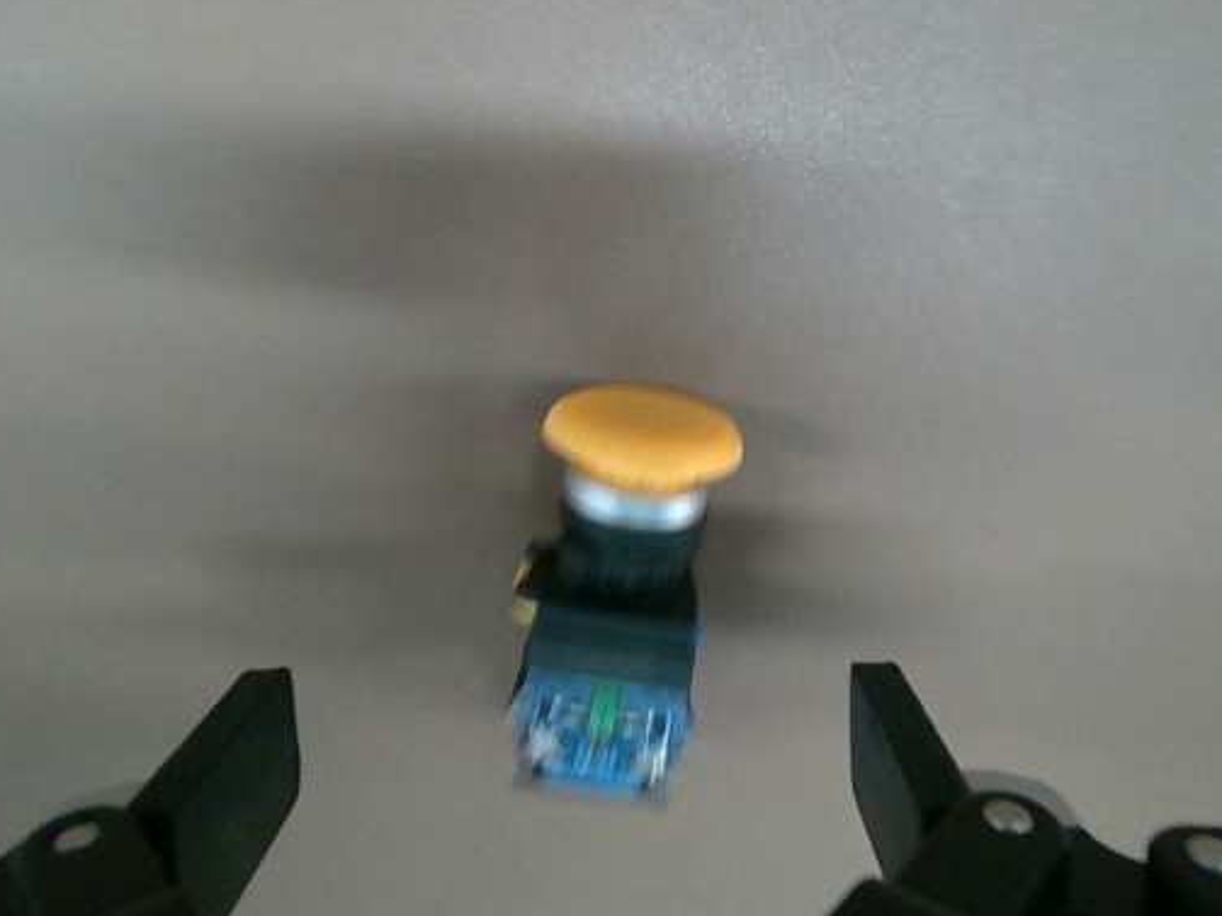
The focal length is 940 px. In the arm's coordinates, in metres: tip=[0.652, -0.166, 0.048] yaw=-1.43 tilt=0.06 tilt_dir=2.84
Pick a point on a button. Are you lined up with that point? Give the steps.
Button: at (623, 591)
Where the gripper would land: (582, 619)
Error right in the image ≈ 0.008 m
Error up in the image ≈ 0.004 m
Image right, in the arm's axes = (cos(yaw), sin(yaw)) = (cos(-1.43), sin(-1.43)) = (0.140, -0.990)
Image up, in the arm's axes = (-sin(yaw), cos(yaw)) = (0.990, 0.140)
Move = error right × image right + error up × image up = 0.008 × (0.140, -0.990) + 0.004 × (0.990, 0.140) = (0.005, -0.007) m
Target = tip + move = (0.652, -0.166) + (0.005, -0.007) = (0.657, -0.173) m
Length of the move = √(0.005² + (-0.007)²) = 0.009 m
Lined up (within 0.02 m)? 0.009 < 0.02, so yes
